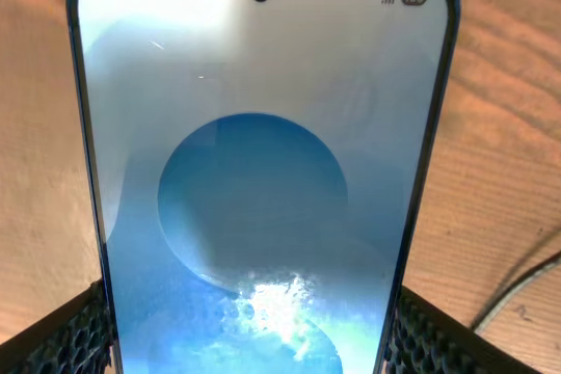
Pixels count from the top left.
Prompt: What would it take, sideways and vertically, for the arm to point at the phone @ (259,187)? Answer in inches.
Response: right by 0.1 in, up by 1.5 in

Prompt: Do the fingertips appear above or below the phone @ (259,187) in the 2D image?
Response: below

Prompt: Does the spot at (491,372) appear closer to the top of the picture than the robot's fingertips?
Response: no

